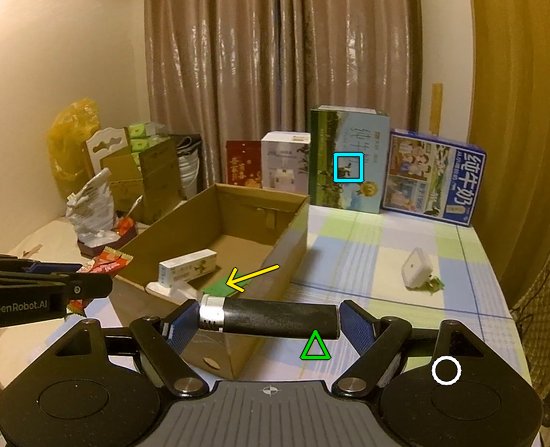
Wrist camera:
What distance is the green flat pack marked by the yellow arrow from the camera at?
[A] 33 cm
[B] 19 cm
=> A
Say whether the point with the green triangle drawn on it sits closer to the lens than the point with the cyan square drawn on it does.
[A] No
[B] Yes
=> B
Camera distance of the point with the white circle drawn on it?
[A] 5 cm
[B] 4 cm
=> A
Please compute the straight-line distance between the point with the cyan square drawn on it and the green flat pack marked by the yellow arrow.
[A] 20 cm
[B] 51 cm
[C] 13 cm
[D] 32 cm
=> B
